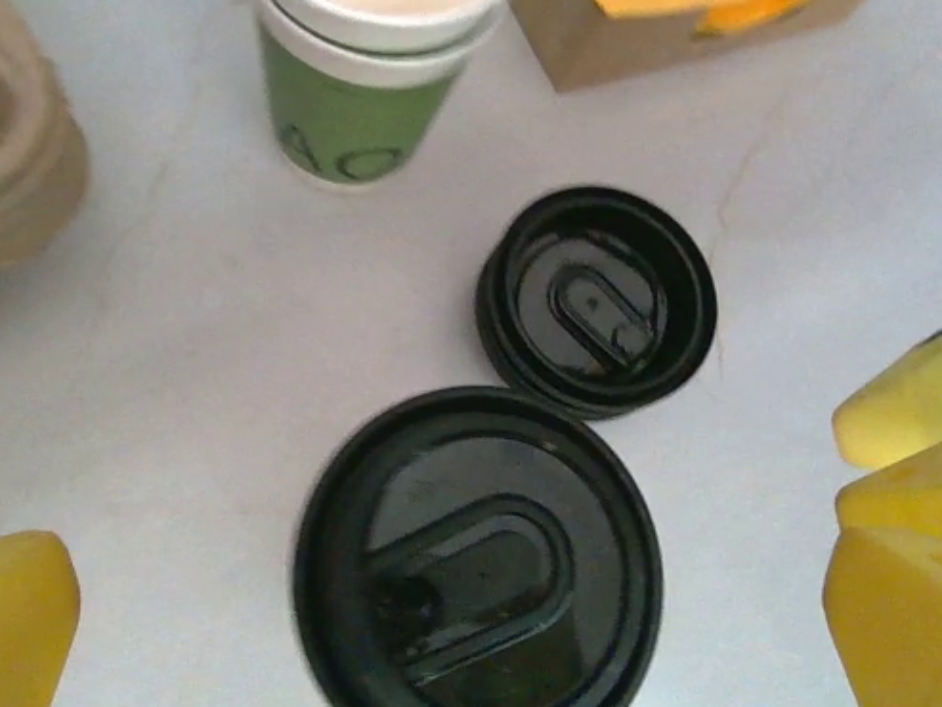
the loose black lid @ (597,300) camera depth = 30 centimeters
the loose black lid @ (597,300) lateral displacement = right: 6 centimeters
